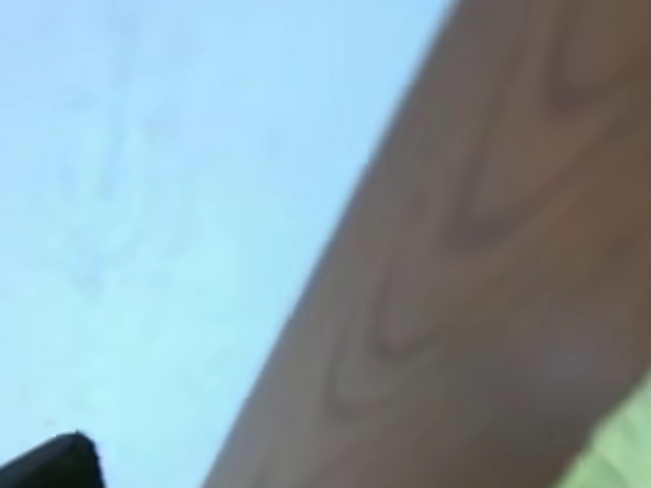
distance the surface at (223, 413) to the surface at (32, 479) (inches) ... 29
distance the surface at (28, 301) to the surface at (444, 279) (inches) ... 16
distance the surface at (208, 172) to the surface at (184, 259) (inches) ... 4
